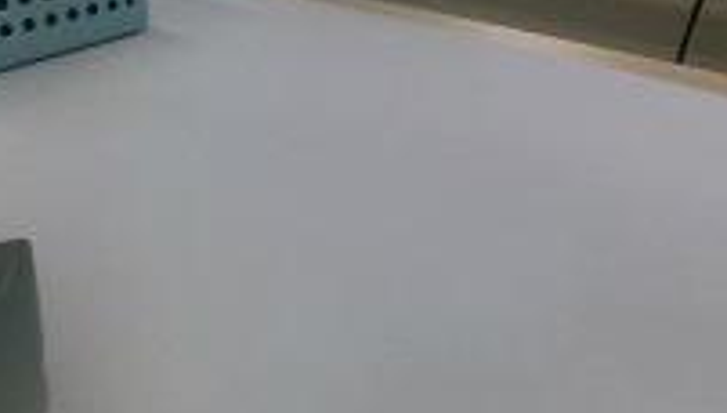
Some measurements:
Looking at the surface at [472, 164] and the surface at [493, 371], the one further back is the surface at [472, 164].
